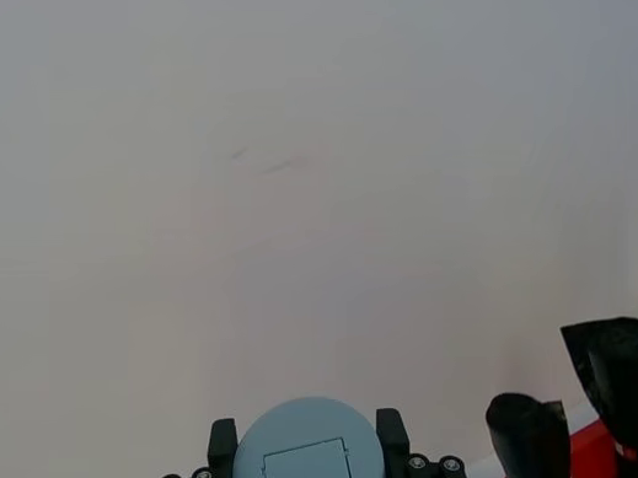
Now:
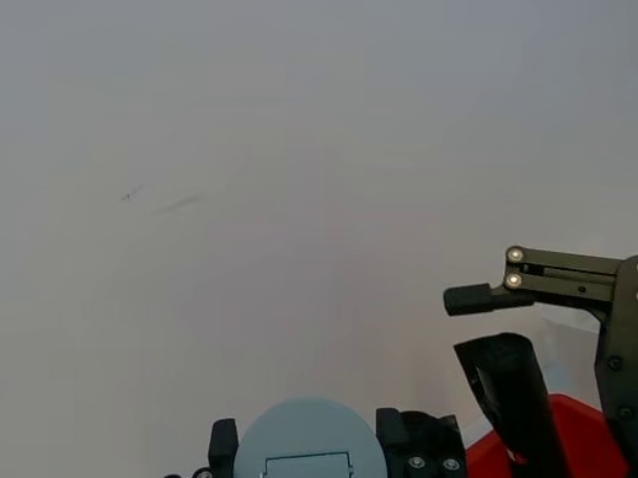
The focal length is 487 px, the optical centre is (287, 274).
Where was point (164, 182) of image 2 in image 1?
[264, 147]
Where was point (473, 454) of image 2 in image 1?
[577, 442]
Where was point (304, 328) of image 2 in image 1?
[396, 301]
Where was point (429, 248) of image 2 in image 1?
[534, 224]
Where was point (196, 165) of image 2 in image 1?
[296, 130]
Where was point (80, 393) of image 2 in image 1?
[177, 352]
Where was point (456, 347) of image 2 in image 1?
[564, 329]
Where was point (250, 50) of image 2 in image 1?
[357, 10]
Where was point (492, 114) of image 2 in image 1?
[617, 77]
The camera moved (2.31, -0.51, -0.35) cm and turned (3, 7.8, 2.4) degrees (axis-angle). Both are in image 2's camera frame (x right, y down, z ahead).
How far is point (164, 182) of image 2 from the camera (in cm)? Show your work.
Same point in image 1: (264, 147)
Lens distortion: small
Without the rotation = (264, 147) rotated by (-3, -7.8, -2.4) degrees = (193, 175)
Disparity in x = 193 − 164 = 29 px
Pixels from centre = 193 − 287 = -94 px
Depth = (focal length × move right − pixels from centre × move ahead) ÷ disparity = (487 × 2.31 − (-94) × (-0.35)) ÷ 29 = (1124.97 − 32.9) ÷ 29 = 1092.07 ÷ 29 = 37.7 cm
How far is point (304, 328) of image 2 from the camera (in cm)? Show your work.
Same point in image 1: (396, 301)
Lens distortion: small
Without the rotation = (396, 301) rotated by (-3, -7.8, -2.4) degrees = (330, 323)
Disparity in x = 330 − 304 = 26 px
Pixels from centre = 330 − 287 = 43 px
Depth = (focal length × move right − pixels from centre × move ahead) ÷ disparity = (487 × 2.31 − 43 × (-0.35)) ÷ 26 = (1124.97 − (-15.05)) ÷ 26 = 1140.02 ÷ 26 = 43.8 cm
